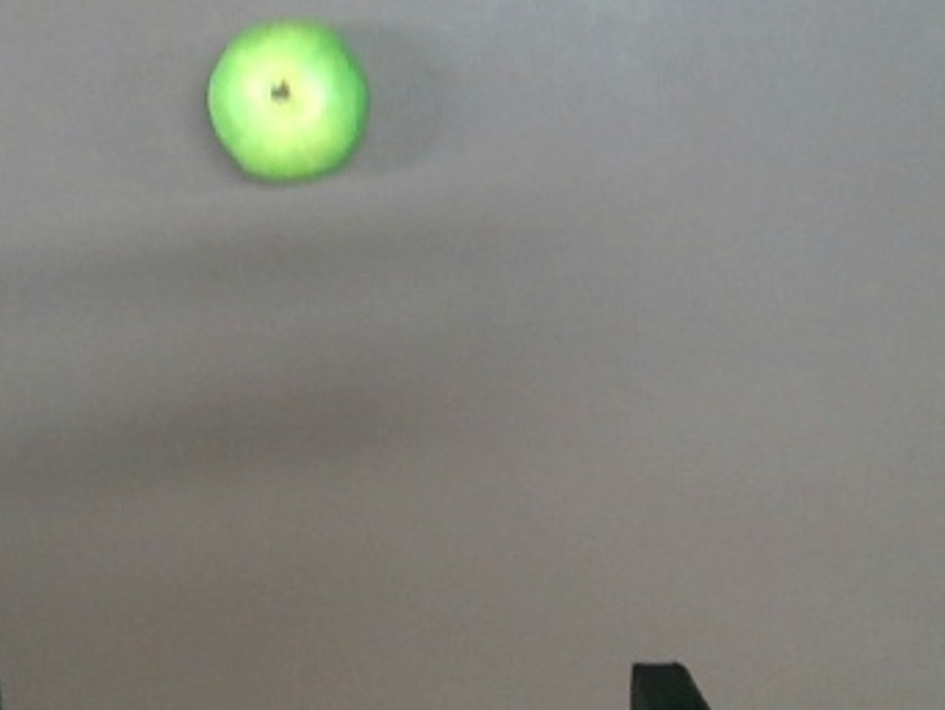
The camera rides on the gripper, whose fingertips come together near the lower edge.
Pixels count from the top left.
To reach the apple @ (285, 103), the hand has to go left.
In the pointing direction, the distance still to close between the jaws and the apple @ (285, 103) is 347 mm.
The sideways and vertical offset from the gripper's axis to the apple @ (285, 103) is 33 mm left and 110 mm up.
